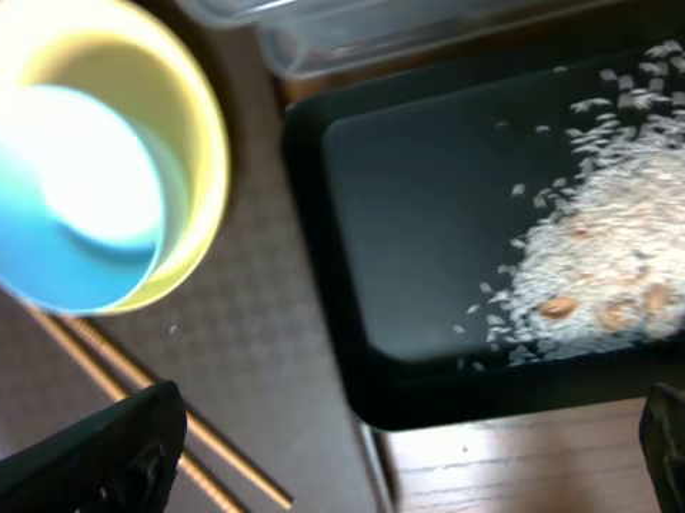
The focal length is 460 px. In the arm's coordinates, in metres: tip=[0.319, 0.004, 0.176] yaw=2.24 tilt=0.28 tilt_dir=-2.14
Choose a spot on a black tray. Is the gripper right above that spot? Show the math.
Black tray: pixel (406, 163)
Where the gripper would land: (438, 264)
Error right in the image: about -0.019 m
Error up in the image: about 0.060 m
Image right, in the arm's axes = (cos(yaw), sin(yaw)) = (cos(2.24), sin(2.24)) = (-0.620, 0.784)
Image up, in the arm's axes = (-sin(yaw), cos(yaw)) = (-0.784, -0.620)
Move = error right * image right + error up * image up = -0.019 * (-0.620, 0.784) + 0.060 * (-0.784, -0.620) = (-0.035, -0.052) m
New position = tip + move = (0.319, 0.004) + (-0.035, -0.052) = (0.284, -0.048) m
Distance to move = sqrt((-0.035)^2 + (-0.052)^2) = 0.063 m
Lined up (within 0.02 m)? 0.063 >= 0.02, so no
